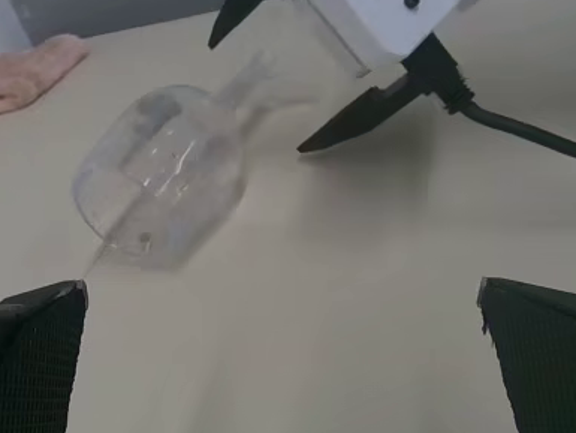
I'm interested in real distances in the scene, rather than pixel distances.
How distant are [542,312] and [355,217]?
192 millimetres

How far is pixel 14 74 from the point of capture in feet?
1.880

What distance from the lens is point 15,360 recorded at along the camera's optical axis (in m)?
0.068

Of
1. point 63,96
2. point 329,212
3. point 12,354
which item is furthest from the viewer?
point 63,96

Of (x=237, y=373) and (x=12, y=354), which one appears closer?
(x=12, y=354)

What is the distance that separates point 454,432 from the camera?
0.594 ft

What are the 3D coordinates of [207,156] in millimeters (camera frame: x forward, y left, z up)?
(298, 41, 30)

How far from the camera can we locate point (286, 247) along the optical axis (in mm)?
273

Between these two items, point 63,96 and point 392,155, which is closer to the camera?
point 392,155

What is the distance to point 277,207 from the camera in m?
0.300

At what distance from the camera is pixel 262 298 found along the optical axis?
9.80 inches

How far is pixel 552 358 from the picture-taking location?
0.083m

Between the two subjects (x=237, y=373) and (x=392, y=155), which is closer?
(x=237, y=373)

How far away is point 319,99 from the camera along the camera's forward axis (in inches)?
15.00

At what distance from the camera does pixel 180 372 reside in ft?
0.737

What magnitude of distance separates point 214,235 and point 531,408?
21.9 centimetres

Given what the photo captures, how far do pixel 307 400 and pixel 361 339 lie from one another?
32 mm

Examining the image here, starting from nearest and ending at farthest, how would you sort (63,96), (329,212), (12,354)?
1. (12,354)
2. (329,212)
3. (63,96)

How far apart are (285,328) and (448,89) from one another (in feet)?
0.360

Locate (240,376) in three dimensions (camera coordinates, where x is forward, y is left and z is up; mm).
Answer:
(217, 18, -60)

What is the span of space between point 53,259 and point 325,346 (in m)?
0.171

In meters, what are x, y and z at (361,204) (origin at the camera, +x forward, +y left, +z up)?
(0.285, -0.034, 0.005)

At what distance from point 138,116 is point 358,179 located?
4.54 inches
